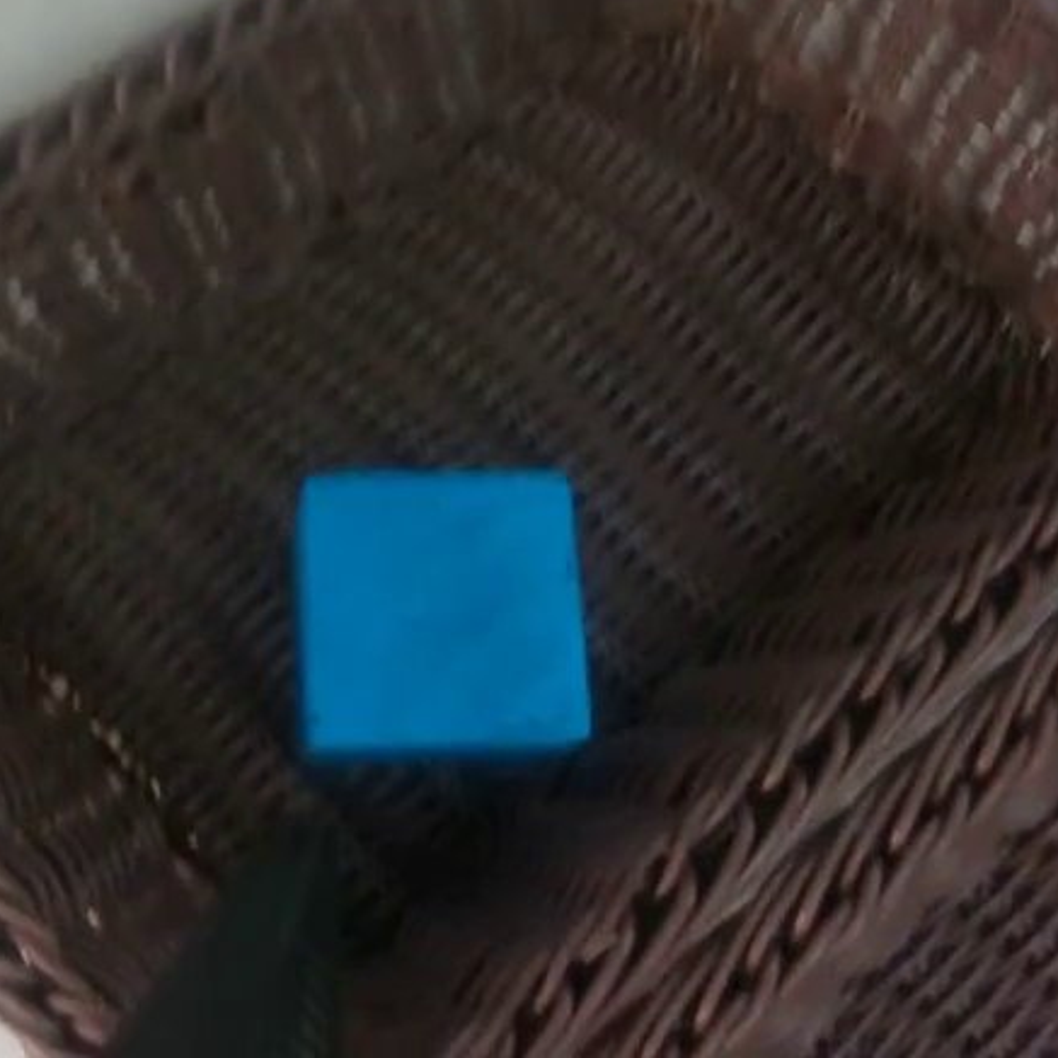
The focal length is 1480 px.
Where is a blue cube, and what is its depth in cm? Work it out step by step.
Position in the image: (439, 591)
Edge pixels: (298, 616), (582, 612)
Span in the image = √((582 − 298)² + (616 − 612)²) = 284 px
Physical span ≈ 4.9 cm
Depth = focal length × physical span / span in the image = 1480 × 4.9 / 284 = 25.5 cm
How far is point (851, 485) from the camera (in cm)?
32.5
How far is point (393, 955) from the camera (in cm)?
27.8
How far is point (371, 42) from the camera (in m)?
0.308
